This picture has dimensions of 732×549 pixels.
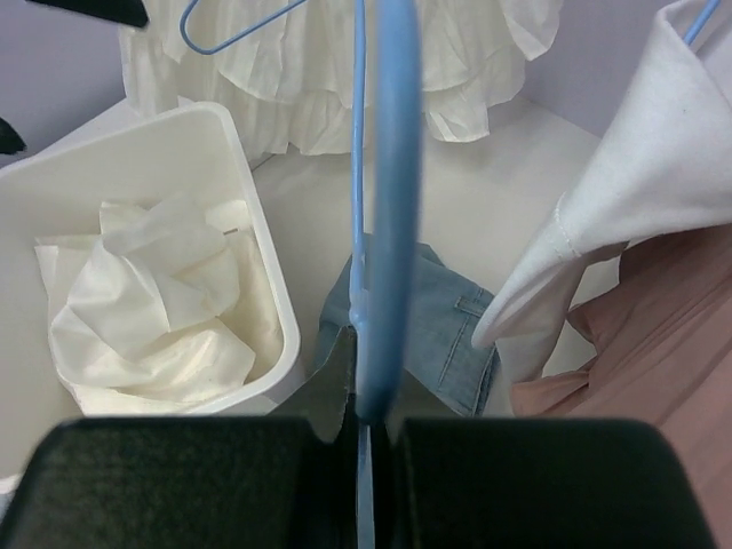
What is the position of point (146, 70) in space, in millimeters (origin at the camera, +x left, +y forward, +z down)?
(240, 477, -225)

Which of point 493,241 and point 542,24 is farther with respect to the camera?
point 493,241

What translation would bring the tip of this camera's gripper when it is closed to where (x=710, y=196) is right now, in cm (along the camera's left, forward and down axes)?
(-12.1, 0.6, -4.9)

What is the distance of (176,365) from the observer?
0.377 m

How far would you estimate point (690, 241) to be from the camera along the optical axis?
0.271m

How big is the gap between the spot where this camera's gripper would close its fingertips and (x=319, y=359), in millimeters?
347

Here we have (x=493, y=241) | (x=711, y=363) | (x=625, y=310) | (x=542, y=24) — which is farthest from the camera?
(x=493, y=241)

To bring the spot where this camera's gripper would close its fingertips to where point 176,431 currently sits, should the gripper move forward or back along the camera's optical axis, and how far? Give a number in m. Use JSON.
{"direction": "back", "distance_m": 0.116}

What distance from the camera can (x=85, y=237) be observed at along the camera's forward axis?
1.756 ft

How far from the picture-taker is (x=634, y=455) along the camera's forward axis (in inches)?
1.26

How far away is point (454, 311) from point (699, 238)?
10.24 inches

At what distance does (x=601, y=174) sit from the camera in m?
0.169

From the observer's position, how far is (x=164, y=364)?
375 mm

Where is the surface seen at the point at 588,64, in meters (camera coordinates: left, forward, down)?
(-0.279, 0.568, -0.275)

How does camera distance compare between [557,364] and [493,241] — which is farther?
[493,241]

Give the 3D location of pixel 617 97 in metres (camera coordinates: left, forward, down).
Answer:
(-0.317, 0.570, -0.234)

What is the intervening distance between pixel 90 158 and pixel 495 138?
523 millimetres

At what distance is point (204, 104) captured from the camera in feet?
1.615

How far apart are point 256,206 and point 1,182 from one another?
29.0 cm

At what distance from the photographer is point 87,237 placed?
53.6 centimetres

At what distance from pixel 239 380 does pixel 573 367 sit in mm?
351

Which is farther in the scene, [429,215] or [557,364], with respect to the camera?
[429,215]

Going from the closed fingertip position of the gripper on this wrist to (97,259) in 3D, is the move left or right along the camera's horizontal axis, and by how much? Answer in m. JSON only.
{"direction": "left", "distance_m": 0.200}

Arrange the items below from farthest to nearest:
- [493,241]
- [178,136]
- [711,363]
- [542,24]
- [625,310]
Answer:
[493,241]
[178,136]
[542,24]
[625,310]
[711,363]

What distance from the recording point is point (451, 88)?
512 millimetres

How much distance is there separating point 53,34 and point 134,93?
305mm

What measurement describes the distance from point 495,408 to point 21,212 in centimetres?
55.7
